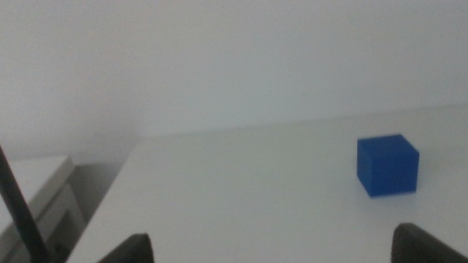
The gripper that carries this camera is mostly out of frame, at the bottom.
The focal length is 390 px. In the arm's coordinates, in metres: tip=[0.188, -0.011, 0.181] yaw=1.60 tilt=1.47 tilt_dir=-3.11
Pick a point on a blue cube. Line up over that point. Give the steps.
Blue cube: at (388, 165)
Where the gripper would land: below the picture
Error right in the picture ≈ 0.120 m
Error up in the picture ≈ 0.280 m
Picture right, in the arm's axes = (cos(yaw), sin(yaw)) = (cos(1.60), sin(1.60)) = (-0.029, 1.000)
Picture up, in the arm's axes = (-sin(yaw), cos(yaw)) = (-1.000, -0.029)
Move = error right × picture right + error up × picture up = 0.120 × (-0.029, 1.000) + 0.280 × (-1.000, -0.029) = (-0.283, 0.112) m
New position = tip + move = (0.188, -0.011) + (-0.283, 0.112) = (-0.095, 0.101) m
Distance to move = √((-0.283)² + 0.112²) = 0.304 m
Lined up before moving (within 0.02 m)? 0.304 ≥ 0.02, so no
